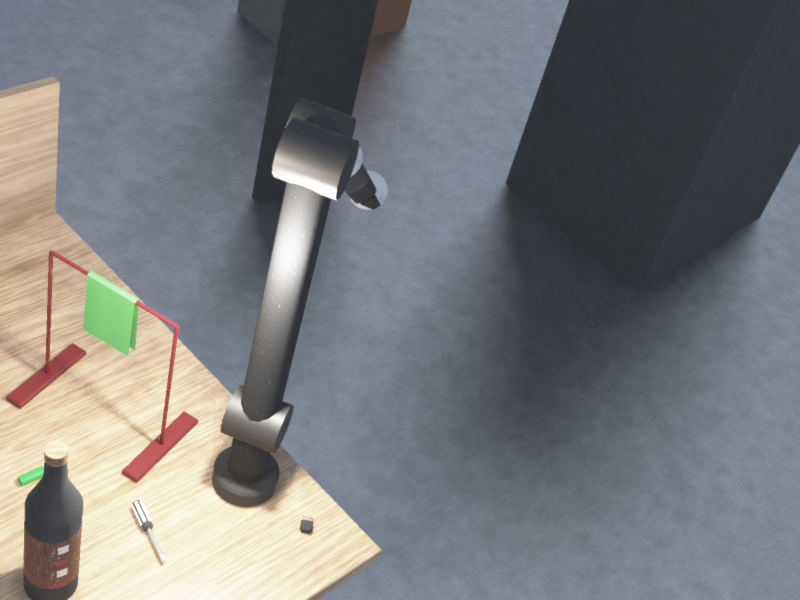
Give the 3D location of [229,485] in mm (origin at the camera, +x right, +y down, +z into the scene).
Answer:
(-265, 289, 1915)

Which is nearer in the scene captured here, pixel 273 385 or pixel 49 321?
pixel 273 385

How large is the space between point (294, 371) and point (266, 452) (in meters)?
1.179

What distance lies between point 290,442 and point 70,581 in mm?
1191

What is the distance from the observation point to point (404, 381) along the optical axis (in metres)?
3.123

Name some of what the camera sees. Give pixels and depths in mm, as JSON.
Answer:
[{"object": "screwdriver", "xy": [146, 524], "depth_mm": 1852}, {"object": "bottle", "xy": [52, 530], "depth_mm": 1621}]

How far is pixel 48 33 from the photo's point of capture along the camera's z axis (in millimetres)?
3883

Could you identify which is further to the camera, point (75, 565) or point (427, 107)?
point (427, 107)

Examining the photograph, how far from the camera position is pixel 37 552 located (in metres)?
1.658

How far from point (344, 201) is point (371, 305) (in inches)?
16.99

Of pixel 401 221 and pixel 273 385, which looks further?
pixel 401 221

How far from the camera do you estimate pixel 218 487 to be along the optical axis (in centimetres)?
192.5

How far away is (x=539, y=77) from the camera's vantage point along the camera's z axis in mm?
4333

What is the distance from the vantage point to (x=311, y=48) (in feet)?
10.534

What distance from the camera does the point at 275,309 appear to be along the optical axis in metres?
1.685

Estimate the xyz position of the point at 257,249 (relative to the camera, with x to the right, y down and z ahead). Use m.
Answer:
(-0.389, -0.138, 3.363)

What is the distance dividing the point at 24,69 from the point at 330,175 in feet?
8.198

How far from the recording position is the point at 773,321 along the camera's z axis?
11.887ft
